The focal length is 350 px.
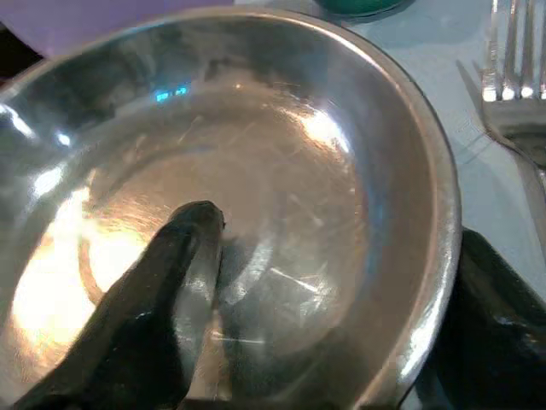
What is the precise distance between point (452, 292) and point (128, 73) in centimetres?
14.4

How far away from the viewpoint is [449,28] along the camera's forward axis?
0.532 feet

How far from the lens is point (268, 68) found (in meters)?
0.134

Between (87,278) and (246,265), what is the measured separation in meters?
0.058

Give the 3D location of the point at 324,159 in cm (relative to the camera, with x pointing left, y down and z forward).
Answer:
(-1.8, -1.4, 12.2)

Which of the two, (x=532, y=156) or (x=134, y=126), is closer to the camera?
(x=532, y=156)

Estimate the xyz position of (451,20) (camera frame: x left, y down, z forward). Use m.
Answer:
(-0.085, -0.086, 0.166)

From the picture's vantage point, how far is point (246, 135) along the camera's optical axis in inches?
5.44

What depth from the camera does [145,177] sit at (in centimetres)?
14.2

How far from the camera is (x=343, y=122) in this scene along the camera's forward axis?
0.395 ft

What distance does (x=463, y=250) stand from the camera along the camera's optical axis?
0.237ft

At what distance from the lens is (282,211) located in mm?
116

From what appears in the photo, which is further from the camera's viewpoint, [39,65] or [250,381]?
[39,65]

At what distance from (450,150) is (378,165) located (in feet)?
0.087

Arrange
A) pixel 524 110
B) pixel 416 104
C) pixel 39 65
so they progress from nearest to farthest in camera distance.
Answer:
pixel 416 104 → pixel 524 110 → pixel 39 65

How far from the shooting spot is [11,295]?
0.126 meters

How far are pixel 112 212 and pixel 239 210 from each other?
5.3 centimetres

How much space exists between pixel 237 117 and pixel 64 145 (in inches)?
3.03

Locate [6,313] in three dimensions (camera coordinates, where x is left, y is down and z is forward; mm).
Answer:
(95, 40, 122)

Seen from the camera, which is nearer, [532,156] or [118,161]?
[532,156]

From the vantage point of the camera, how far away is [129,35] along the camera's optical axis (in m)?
0.139

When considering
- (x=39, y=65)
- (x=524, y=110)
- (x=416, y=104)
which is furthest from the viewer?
(x=39, y=65)

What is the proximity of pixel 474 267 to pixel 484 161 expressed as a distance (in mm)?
58
